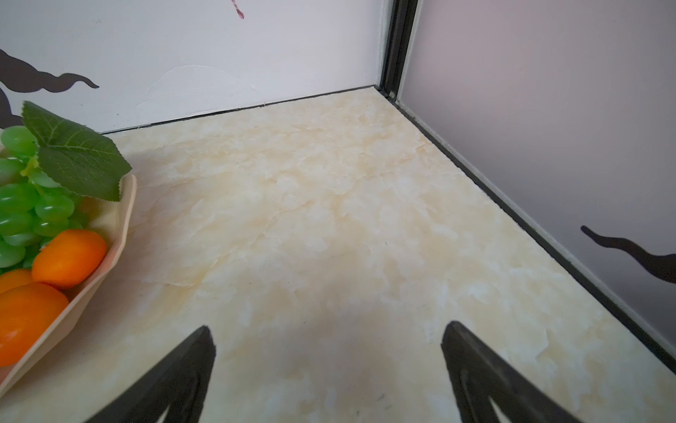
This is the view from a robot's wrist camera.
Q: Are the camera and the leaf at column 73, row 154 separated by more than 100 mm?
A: yes
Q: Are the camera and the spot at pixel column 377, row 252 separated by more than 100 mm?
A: yes
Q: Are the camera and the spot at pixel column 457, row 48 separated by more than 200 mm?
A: yes
